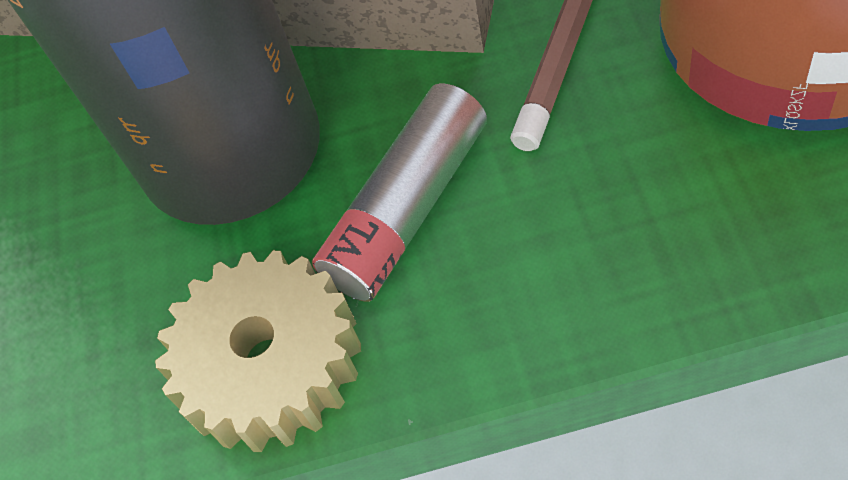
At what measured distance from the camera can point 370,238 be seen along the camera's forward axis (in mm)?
282

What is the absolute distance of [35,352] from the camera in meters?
0.304

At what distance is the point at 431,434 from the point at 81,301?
0.122 metres

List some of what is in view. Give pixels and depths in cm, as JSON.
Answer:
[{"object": "gear", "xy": [272, 377], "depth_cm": 26.9}]

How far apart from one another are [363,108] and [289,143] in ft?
0.138

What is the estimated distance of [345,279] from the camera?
285mm

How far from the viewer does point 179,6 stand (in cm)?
23.8

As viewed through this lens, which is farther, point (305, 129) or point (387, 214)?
point (305, 129)

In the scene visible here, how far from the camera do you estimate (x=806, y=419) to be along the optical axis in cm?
87.9

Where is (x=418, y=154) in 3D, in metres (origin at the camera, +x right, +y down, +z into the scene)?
(-0.002, -0.025, 0.294)

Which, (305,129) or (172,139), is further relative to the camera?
(305,129)

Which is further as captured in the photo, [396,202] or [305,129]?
[305,129]

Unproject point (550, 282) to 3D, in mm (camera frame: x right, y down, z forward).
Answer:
(37, 12, 288)

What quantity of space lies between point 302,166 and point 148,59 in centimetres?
7.5

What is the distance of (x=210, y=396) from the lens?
0.882 feet

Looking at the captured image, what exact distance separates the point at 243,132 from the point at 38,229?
94mm

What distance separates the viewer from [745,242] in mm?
285

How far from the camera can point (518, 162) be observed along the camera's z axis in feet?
1.023
